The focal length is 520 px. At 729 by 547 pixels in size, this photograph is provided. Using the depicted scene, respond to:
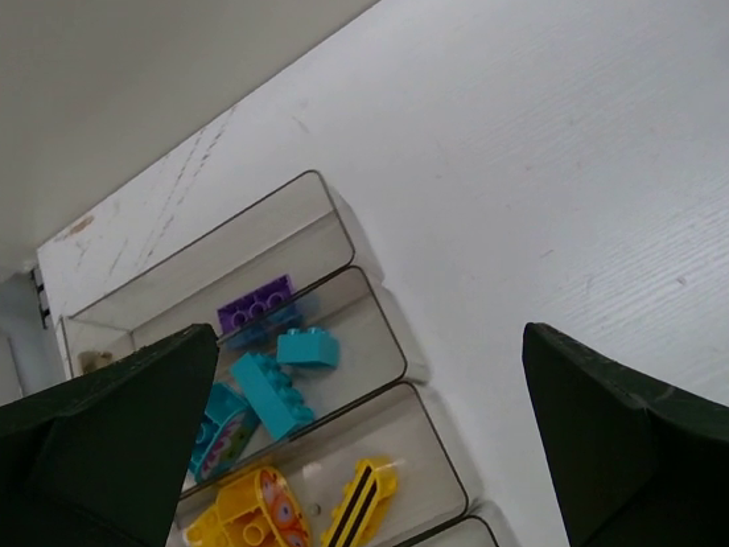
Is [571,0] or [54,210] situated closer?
[571,0]

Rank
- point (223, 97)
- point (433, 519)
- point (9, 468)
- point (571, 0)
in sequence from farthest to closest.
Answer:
point (223, 97)
point (571, 0)
point (433, 519)
point (9, 468)

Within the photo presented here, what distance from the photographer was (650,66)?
1.150 feet

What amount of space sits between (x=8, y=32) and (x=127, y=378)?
361mm

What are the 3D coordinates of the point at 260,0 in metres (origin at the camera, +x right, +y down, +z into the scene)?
(-0.081, -0.214, 0.409)

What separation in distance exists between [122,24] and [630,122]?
1.204ft

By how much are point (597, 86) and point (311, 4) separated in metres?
0.239

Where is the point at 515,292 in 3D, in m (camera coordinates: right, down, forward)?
(0.102, 0.013, 0.343)

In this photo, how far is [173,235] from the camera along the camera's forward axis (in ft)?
1.513

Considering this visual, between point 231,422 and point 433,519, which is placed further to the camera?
point 231,422

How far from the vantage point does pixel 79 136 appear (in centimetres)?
44.2

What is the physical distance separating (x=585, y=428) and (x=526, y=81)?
338mm

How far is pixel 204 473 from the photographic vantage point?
0.350 metres

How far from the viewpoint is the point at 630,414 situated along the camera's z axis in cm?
8.3

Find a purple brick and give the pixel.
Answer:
(260,308)

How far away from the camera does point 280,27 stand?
43.4 centimetres

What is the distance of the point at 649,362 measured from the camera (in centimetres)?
30.3

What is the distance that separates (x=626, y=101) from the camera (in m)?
0.350
